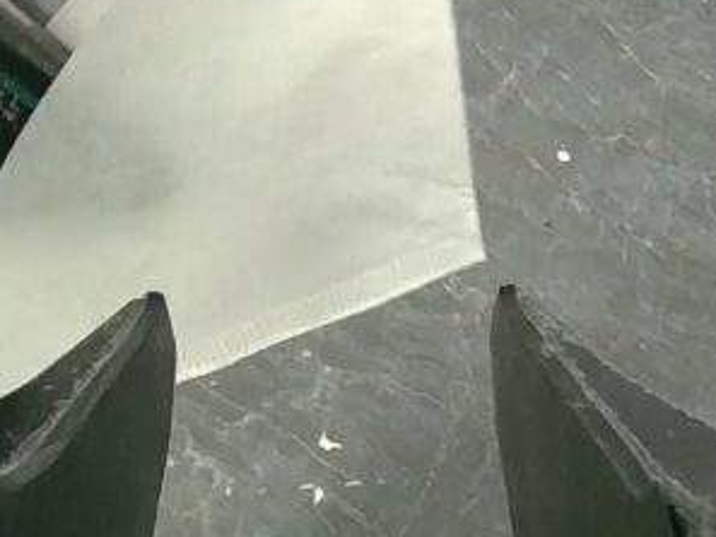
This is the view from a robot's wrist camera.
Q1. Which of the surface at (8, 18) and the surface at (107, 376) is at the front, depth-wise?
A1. the surface at (107, 376)

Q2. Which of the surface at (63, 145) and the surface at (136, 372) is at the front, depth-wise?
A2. the surface at (136, 372)

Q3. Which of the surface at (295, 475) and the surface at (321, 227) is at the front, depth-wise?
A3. the surface at (321, 227)

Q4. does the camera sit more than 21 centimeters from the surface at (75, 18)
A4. nope

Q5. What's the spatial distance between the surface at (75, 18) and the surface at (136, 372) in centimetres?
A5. 7.0 centimeters

